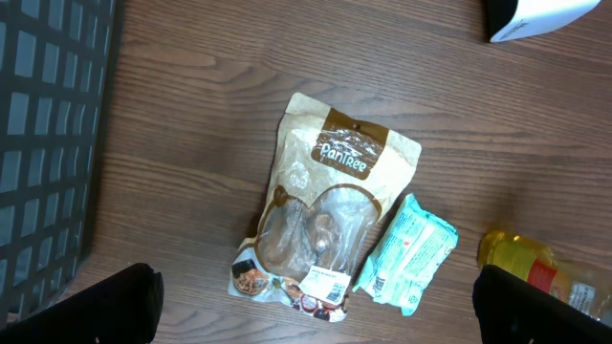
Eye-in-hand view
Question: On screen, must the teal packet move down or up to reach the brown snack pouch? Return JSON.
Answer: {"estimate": "up"}

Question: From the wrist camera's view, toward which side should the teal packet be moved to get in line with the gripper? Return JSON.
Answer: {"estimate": "left"}

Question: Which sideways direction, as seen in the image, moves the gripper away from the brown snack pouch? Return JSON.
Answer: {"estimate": "left"}

